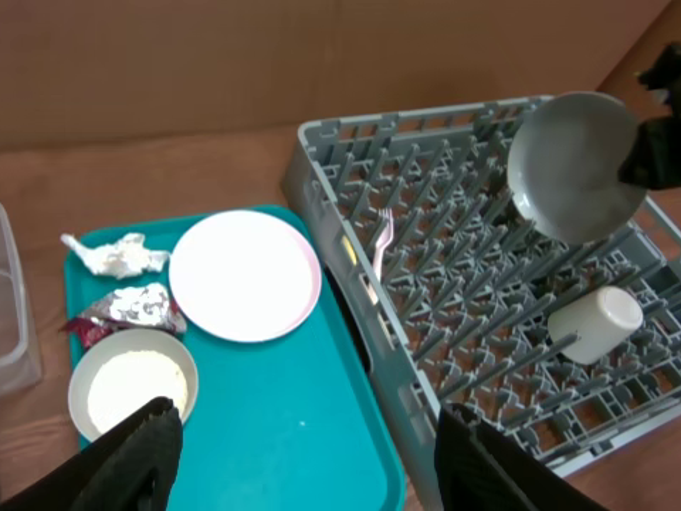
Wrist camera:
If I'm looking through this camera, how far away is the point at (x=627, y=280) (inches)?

28.0 in.

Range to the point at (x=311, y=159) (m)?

0.587 m.

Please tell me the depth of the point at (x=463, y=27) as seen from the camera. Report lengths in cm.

72.5 cm.

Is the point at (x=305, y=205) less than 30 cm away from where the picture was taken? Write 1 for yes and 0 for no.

0

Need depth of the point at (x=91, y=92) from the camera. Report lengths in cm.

57.8 cm.

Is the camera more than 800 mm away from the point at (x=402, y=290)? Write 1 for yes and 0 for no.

0

